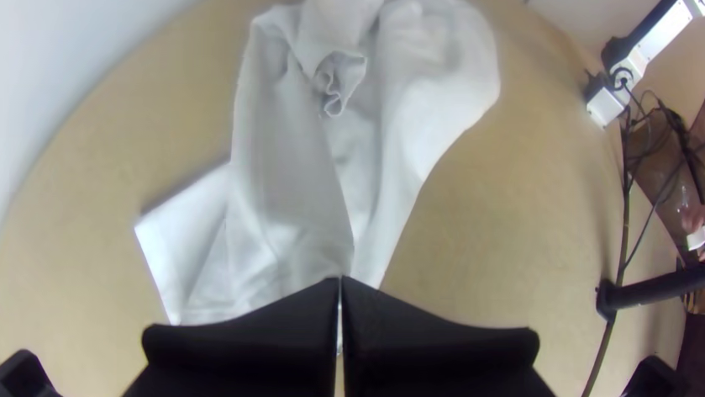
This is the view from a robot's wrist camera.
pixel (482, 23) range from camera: 31 cm
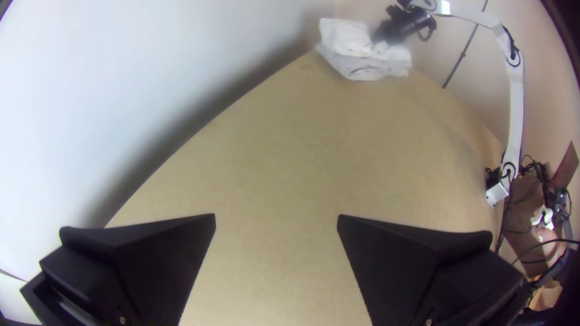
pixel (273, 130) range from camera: 42 cm
